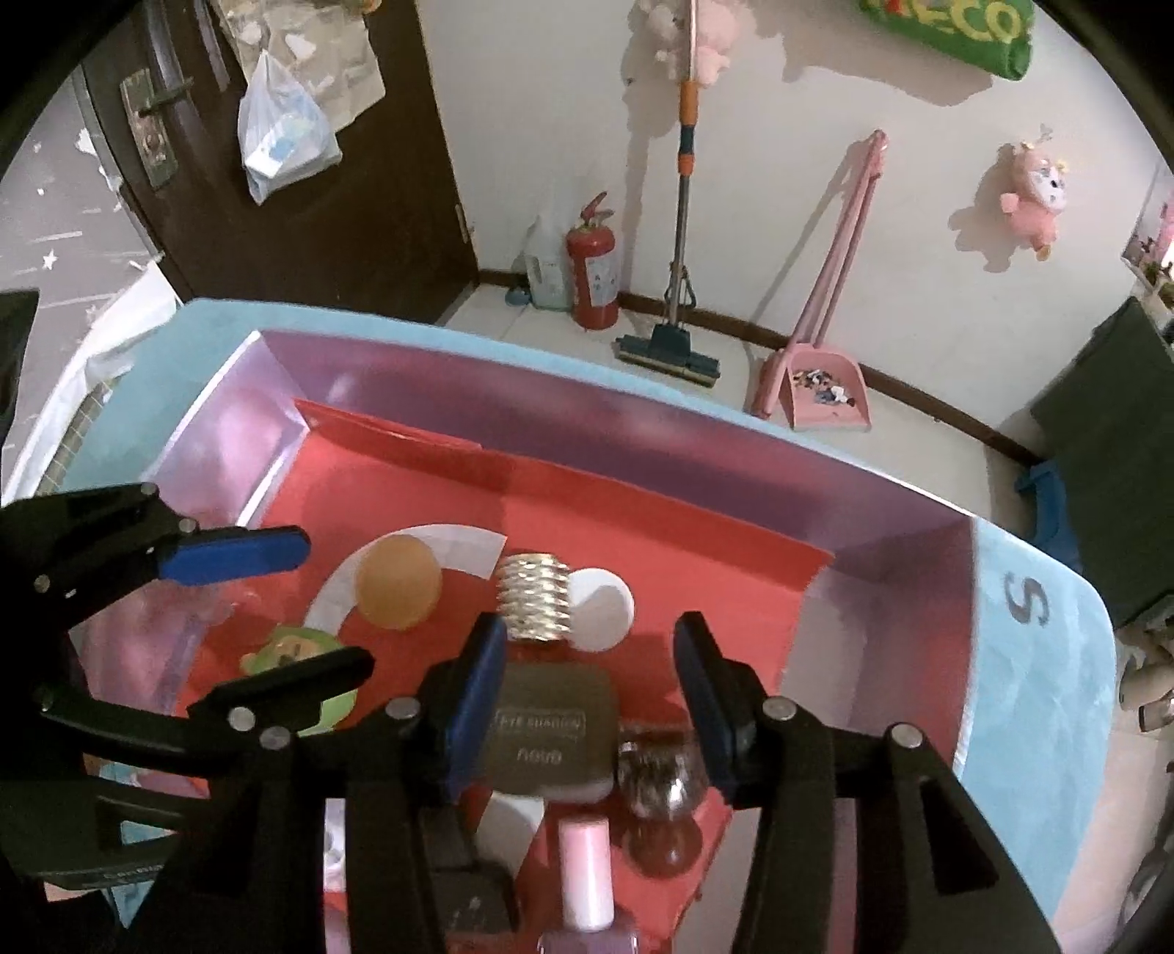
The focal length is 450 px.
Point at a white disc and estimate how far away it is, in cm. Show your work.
Location: (602, 609)
Edges: (601, 652), (602, 569)
Span in pixels = sqrt((602 - 601)**2 + (652 - 569)**2) = 83 px
True span ~ 3.1 cm
Distance = focal length * true span / span in pixels = 450 * 3.1 / 83 = 16.8 cm
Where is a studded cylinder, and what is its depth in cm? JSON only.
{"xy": [533, 596], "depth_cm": 15.8}
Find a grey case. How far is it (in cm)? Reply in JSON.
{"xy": [549, 734], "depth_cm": 13.2}
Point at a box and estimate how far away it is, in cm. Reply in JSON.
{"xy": [734, 439], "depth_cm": 12.6}
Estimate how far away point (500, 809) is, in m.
0.135
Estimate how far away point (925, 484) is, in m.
0.959
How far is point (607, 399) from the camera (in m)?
0.133
